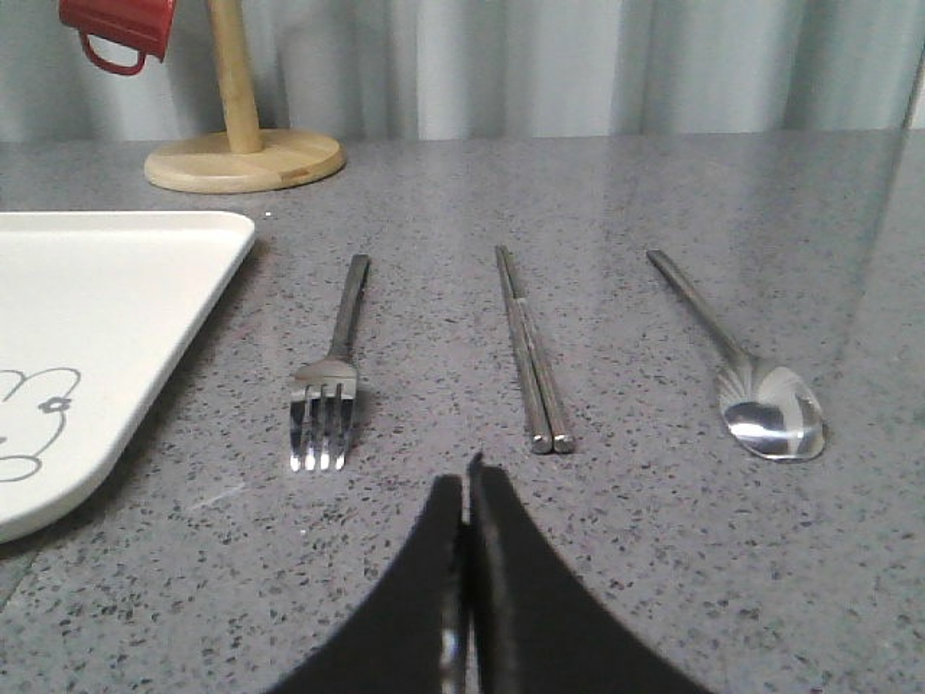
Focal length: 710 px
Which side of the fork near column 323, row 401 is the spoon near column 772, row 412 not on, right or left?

left

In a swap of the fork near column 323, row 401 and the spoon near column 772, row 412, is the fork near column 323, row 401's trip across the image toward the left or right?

right

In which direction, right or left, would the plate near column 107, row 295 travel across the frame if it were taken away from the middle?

left

